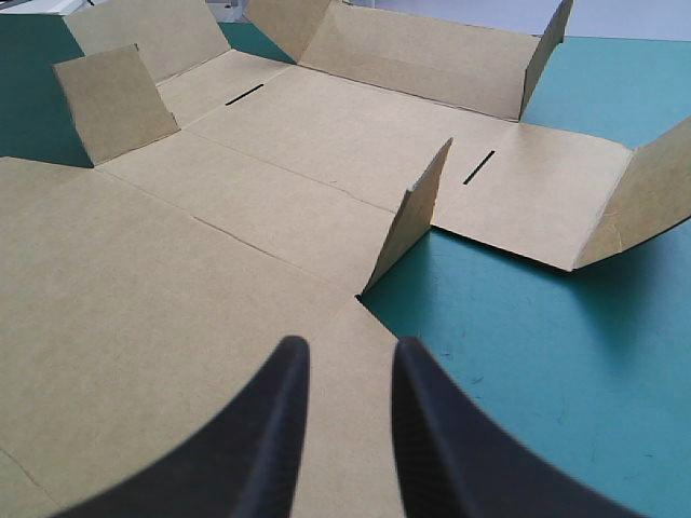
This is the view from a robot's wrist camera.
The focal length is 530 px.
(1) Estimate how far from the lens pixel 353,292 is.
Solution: Roughly 35.5 cm.
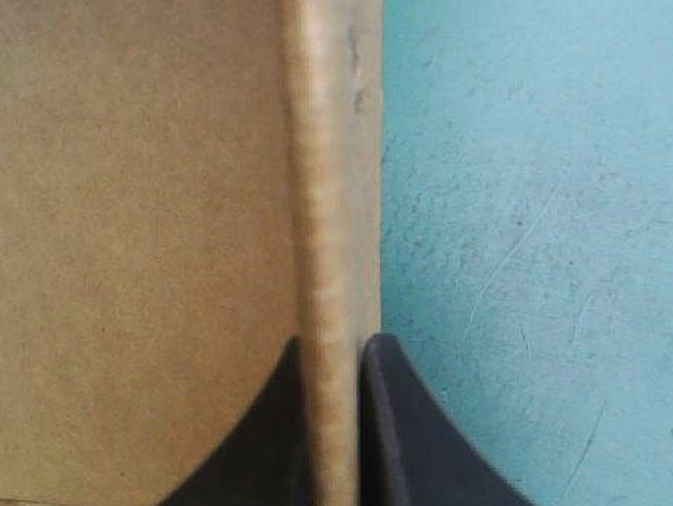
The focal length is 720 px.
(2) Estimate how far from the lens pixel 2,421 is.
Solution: Roughly 20.1 cm.
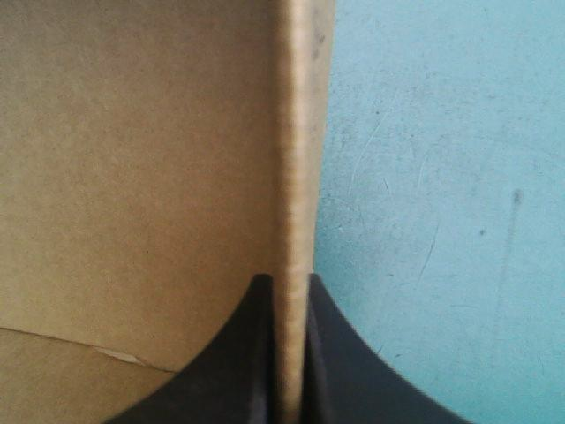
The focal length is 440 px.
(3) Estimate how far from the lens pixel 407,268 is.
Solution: Roughly 32.0 cm.
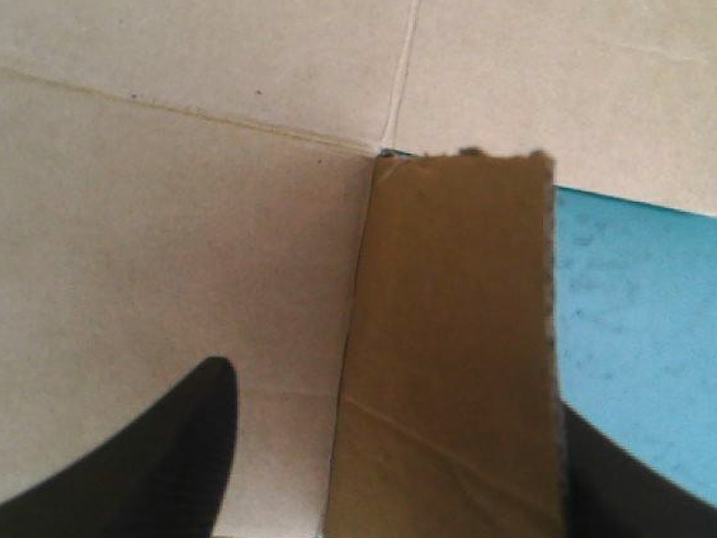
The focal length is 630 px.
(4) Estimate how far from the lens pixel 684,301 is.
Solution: Roughly 18.7 cm.
